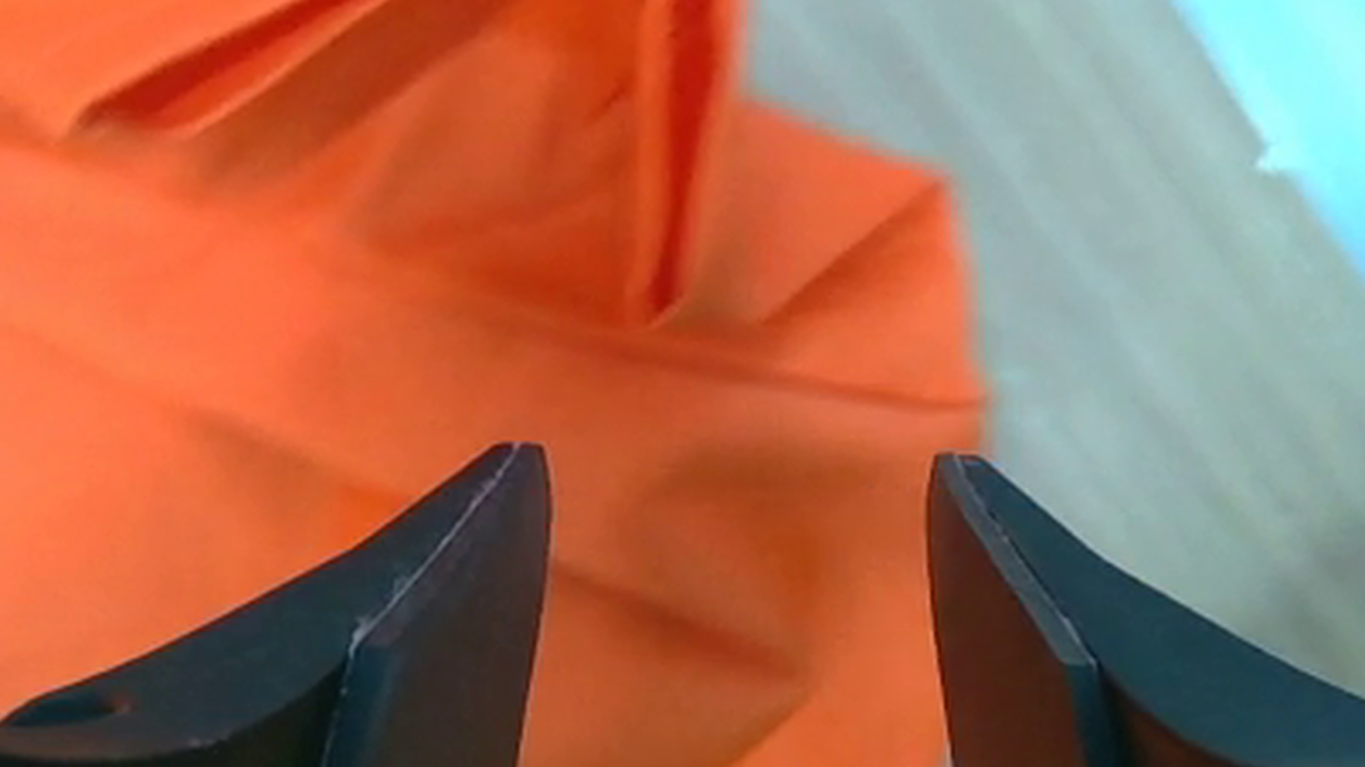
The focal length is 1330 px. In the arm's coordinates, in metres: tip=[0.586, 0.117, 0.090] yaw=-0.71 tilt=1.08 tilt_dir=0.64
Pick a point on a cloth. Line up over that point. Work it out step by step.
Cloth: pixel (117, 246)
Spot straight below the gripper: (584, 505)
Offset right in the image: about -0.068 m
Offset up in the image: about 0.035 m
Image right, in the arm's axes = (cos(yaw), sin(yaw)) = (cos(-0.71), sin(-0.71)) = (0.758, -0.652)
Image up, in the arm's axes = (-sin(yaw), cos(yaw)) = (0.652, 0.758)
Move = offset right * image right + offset up * image up = -0.068 * (0.758, -0.652) + 0.035 * (0.652, 0.758) = (-0.029, 0.071) m
Goal = tip + move = (0.586, 0.117) + (-0.029, 0.071) = (0.557, 0.188) m
Length of the move = sqrt((-0.029)^2 + 0.071^2) = 0.077 m
Lined up to begin with (within 0.02 m)? 0.077 >= 0.02, so no
